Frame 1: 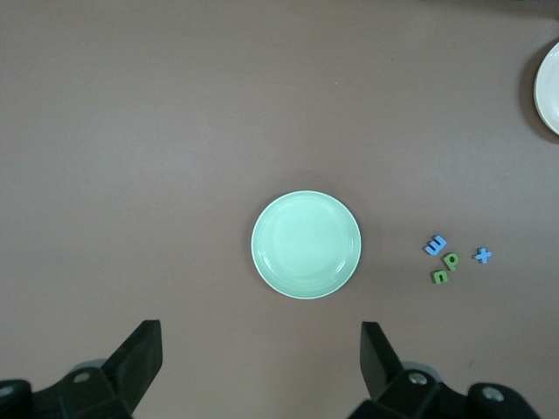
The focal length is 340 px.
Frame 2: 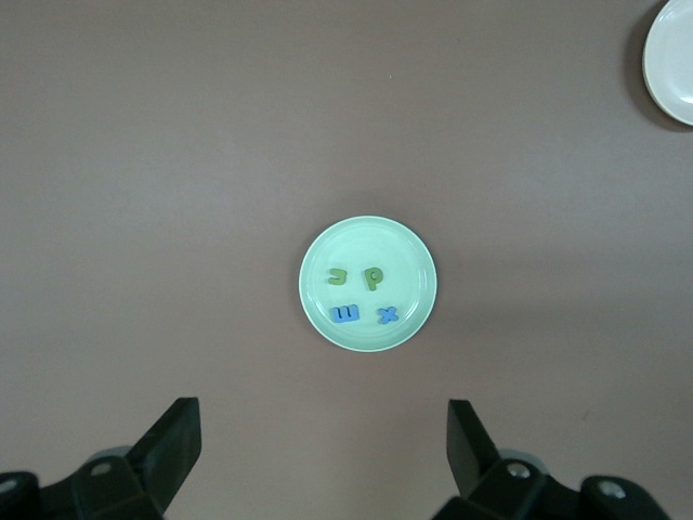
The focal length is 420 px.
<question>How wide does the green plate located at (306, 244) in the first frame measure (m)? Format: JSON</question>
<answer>{"value_m": 0.202}</answer>
